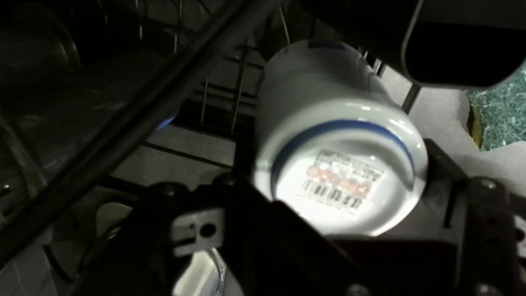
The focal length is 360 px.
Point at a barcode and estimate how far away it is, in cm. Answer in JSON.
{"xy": [331, 195], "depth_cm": 14.5}
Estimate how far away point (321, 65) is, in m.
0.161
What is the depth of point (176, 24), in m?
0.284
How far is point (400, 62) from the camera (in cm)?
11.0
